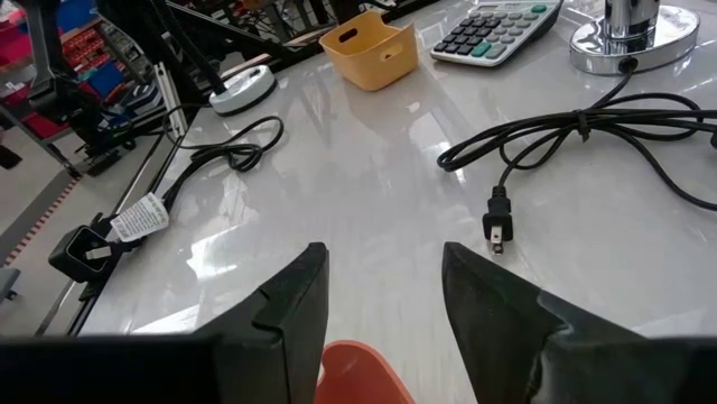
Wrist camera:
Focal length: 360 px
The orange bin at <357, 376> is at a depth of 18.4 cm.
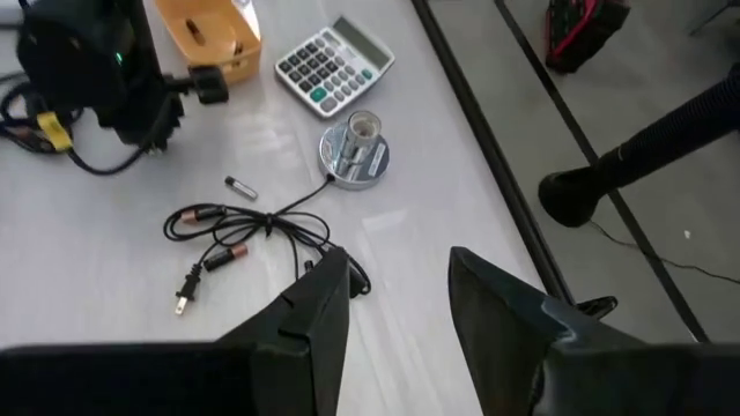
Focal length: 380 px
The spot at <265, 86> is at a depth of 54.6 cm.
